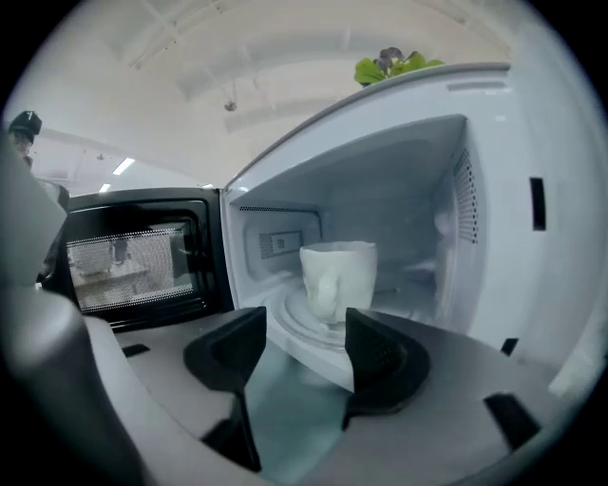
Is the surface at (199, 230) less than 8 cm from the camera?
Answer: Nope
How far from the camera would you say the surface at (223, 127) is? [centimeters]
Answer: 274.6 cm
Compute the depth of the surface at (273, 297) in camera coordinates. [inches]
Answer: 10.0 in
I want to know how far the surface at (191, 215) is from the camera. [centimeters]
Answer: 19.2 cm
